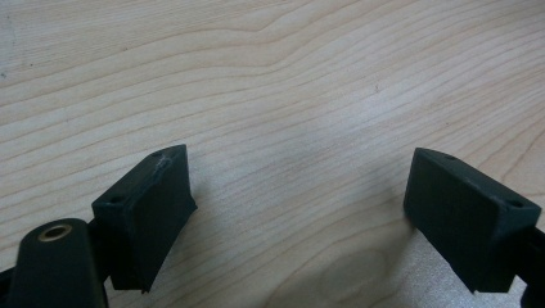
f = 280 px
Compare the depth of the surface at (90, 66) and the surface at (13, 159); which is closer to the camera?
The surface at (13, 159).

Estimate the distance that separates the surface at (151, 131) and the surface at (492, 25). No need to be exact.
178 mm.

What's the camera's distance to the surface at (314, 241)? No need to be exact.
95 mm.

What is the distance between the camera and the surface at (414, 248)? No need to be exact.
95 mm.

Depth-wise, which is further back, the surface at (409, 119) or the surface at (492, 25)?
The surface at (492, 25).

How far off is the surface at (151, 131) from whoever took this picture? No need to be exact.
113 mm.

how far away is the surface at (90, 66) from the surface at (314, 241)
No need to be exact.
127 mm.

